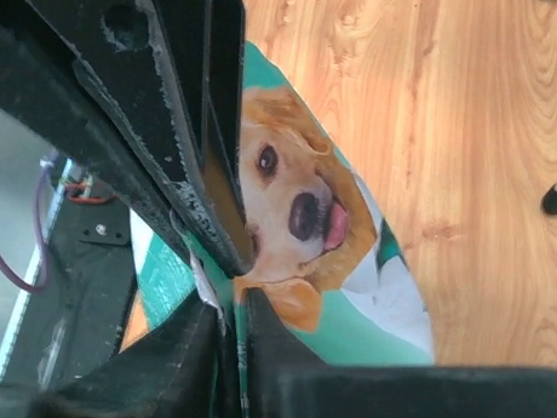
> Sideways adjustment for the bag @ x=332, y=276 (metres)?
0.041 metres to the right
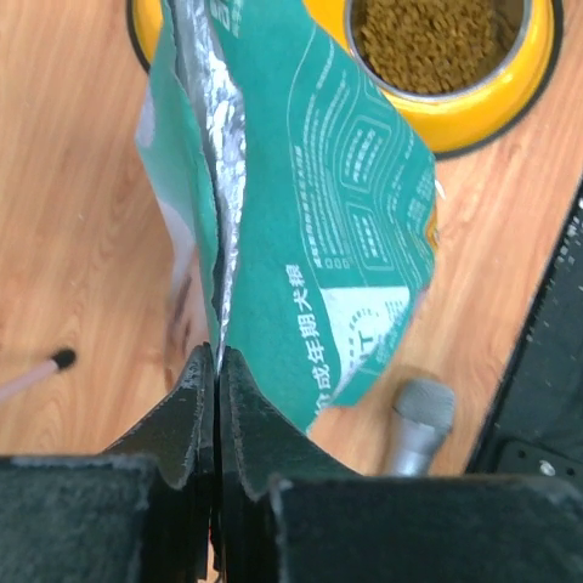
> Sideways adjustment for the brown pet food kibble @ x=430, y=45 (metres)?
0.170 metres to the right
